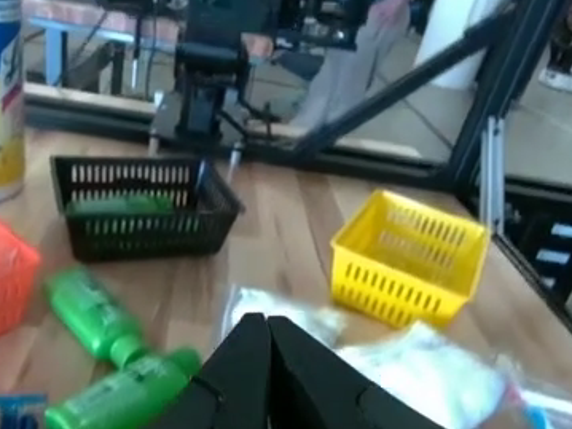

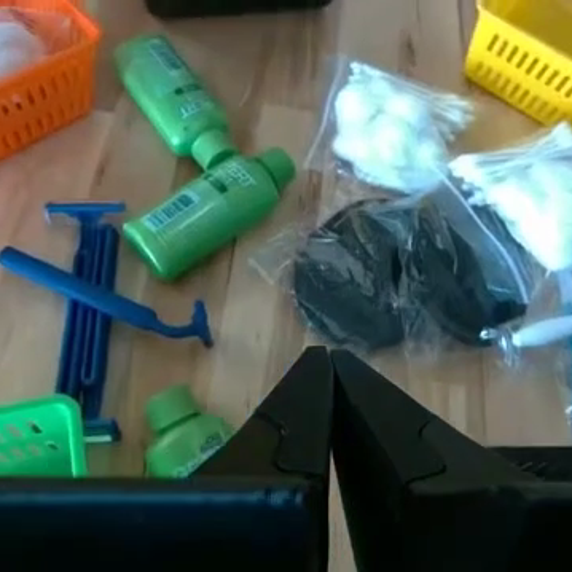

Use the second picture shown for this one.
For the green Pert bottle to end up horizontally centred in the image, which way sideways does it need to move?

Right.

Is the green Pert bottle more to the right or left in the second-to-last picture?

Left.

